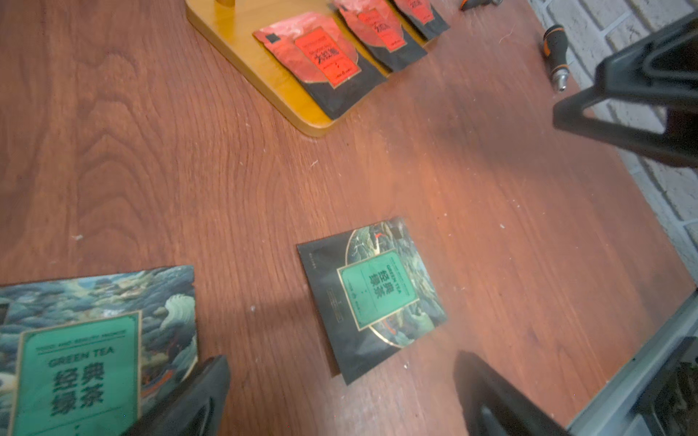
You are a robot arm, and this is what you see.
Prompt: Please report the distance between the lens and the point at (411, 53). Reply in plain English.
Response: In camera coordinates, the point at (411, 53) has a depth of 266 millimetres.

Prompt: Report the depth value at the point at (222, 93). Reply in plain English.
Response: The depth of the point at (222, 93) is 176 millimetres.

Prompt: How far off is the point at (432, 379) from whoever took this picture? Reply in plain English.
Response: In camera coordinates, the point at (432, 379) has a depth of 166 millimetres.

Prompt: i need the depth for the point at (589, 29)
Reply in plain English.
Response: Measured from the camera, the point at (589, 29) is 519 millimetres away.

